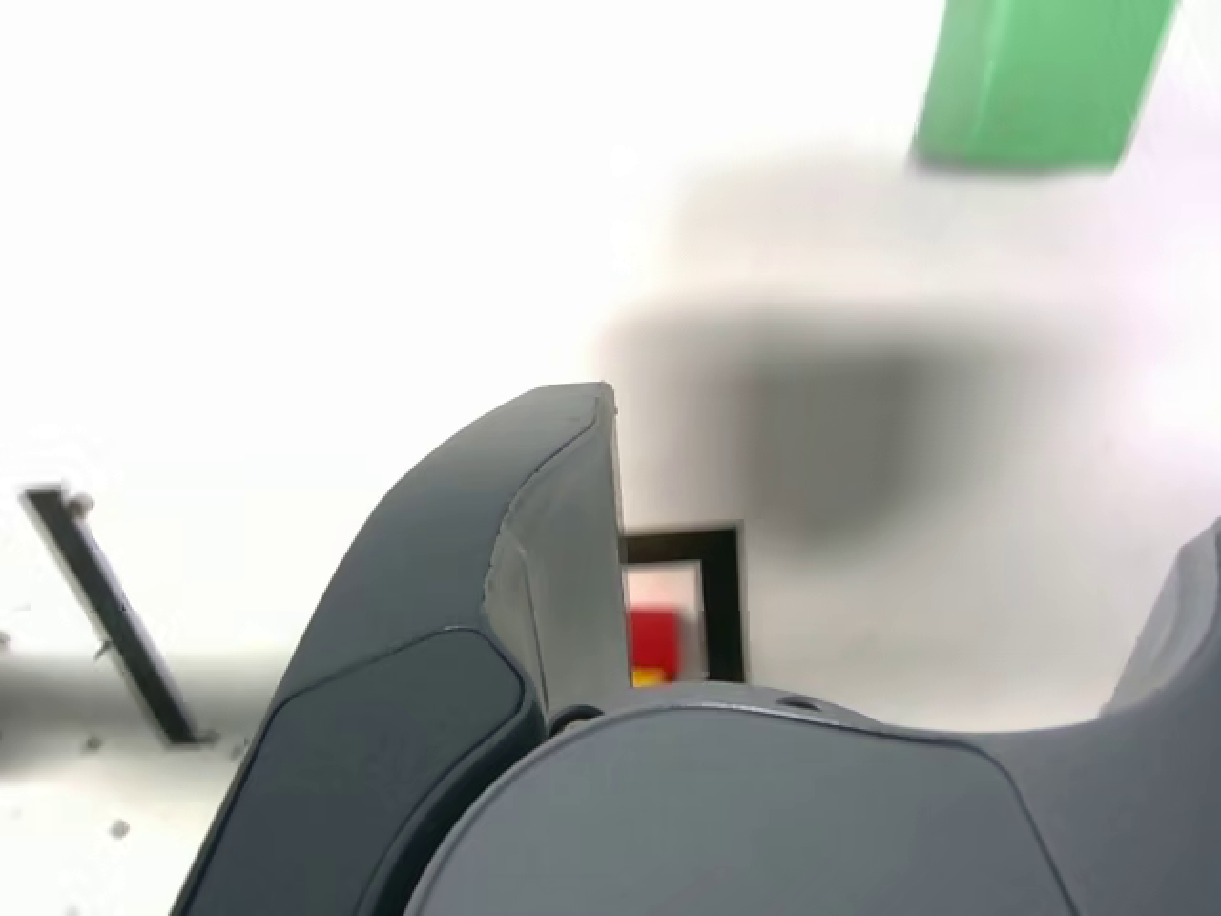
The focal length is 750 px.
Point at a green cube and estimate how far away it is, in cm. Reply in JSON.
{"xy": [1040, 81], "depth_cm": 17.1}
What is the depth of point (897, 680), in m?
0.317
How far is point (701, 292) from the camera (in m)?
0.244
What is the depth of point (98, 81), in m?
0.225
